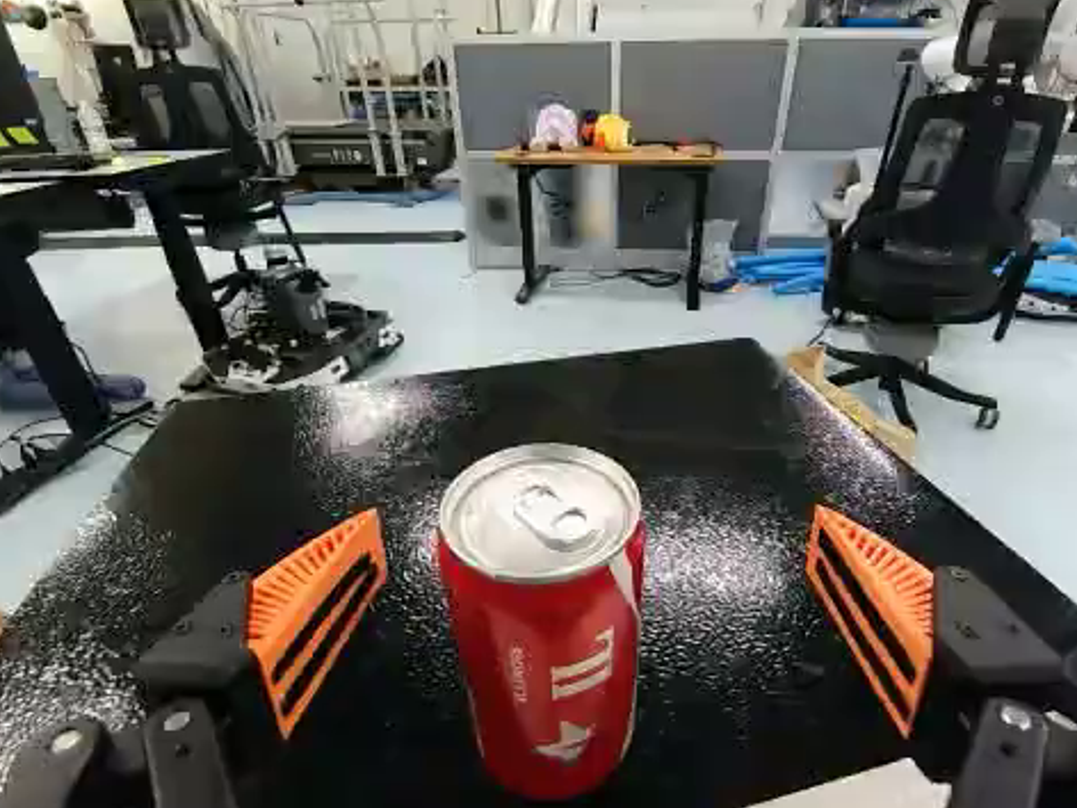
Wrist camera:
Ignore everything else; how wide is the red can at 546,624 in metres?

about 0.05 m

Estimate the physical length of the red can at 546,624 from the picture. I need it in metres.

about 0.11 m

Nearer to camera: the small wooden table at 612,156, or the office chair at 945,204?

the office chair

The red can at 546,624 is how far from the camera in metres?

about 0.13 m

